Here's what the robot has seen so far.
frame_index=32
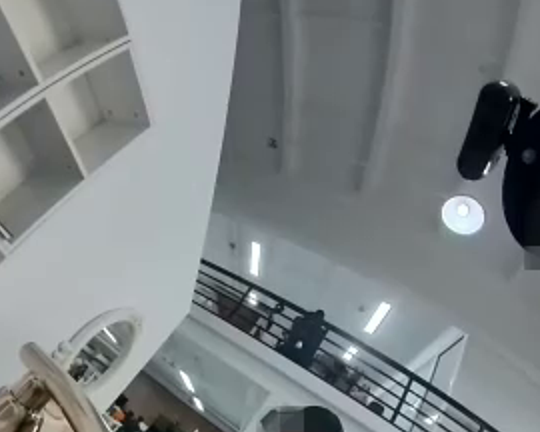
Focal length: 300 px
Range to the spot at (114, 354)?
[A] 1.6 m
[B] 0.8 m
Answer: A
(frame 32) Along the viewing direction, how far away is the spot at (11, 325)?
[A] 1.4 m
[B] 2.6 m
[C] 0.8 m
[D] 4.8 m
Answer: C
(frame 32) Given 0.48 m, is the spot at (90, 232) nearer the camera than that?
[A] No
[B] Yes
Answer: A
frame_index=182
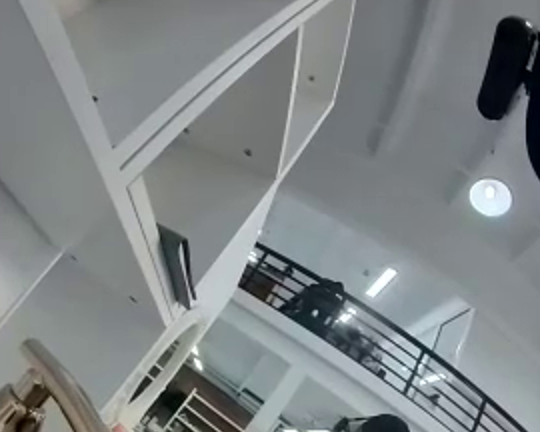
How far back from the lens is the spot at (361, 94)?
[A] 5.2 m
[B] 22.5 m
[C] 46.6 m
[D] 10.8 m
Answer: A
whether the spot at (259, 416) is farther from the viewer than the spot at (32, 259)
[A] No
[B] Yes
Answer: B
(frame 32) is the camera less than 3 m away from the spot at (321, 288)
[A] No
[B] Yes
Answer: A
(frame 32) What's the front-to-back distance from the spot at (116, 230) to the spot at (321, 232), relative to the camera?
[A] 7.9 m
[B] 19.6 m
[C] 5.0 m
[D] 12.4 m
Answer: C
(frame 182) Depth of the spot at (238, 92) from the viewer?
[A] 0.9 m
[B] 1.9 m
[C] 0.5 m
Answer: C
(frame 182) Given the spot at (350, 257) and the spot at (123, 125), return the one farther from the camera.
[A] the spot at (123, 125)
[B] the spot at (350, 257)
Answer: B
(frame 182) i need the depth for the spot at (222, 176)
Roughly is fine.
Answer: 0.5 m
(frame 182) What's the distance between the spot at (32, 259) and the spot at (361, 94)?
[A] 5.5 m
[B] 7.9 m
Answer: A
